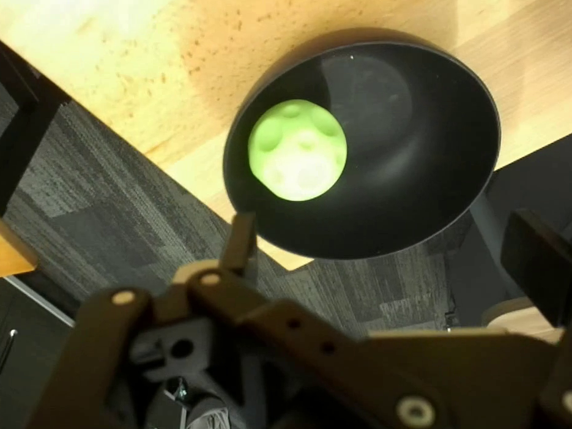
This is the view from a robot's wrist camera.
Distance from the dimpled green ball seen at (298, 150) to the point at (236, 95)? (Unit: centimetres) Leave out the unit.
7.1
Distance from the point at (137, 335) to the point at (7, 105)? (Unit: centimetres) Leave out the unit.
142.5
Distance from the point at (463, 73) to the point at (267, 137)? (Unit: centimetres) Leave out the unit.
11.7
